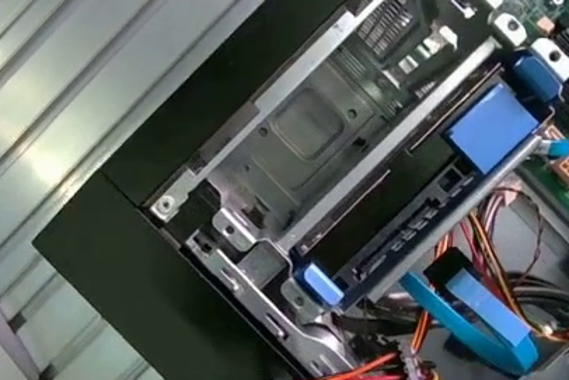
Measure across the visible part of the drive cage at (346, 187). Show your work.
True size ≈ 13.9 cm
Opposite edges: (235, 299), (516, 18)
Apparent size = √((516 - 235)² + (299 - 18)²) = 397 px
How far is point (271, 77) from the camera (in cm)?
18.4
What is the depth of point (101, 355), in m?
0.37
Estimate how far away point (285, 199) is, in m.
0.35
